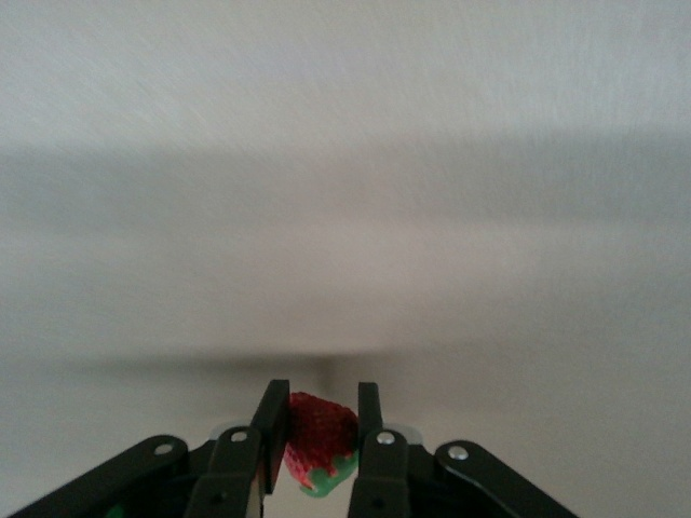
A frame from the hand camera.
**Question:** Estimate the distance from the camera to the strawberry at (320, 438). I need it in cm. Roughly is fine. Spell it out.
**Answer:** Fourteen centimetres

**Question:** I want to know how far the surface at (253, 296) is from the camera. I need it in cm. Roughly is fine. Spell it out.
**Answer:** Seventeen centimetres

**Question:** nearer the camera? the surface at (378, 84) or the surface at (131, 387)
**Answer:** The surface at (378, 84)

**Question:** Is the surface at (664, 387) farther from the camera than the surface at (469, 111), or is it the other way around?
**Answer:** The surface at (664, 387)

**Question:** Tell me the distance from the viewpoint to the surface at (21, 161). I need it in cm. Roughly is fine. Spell it out.
**Answer:** Sixteen centimetres

**Question:** Find the distance between the surface at (192, 294) and the camera. I need it in cm. Roughly is fine. Spell it out.
**Answer:** Seventeen centimetres

**Question:** What's the 3D distance the surface at (378, 84) to the strawberry at (320, 438)? I need it in cm. Roughly is fine. Spell it out.
**Answer:** Twelve centimetres

**Question:** Kindly provide the distance between the surface at (21, 161) and the surface at (253, 296). I need it in cm. Roughly is fine. Spell it out.
**Answer:** Ten centimetres

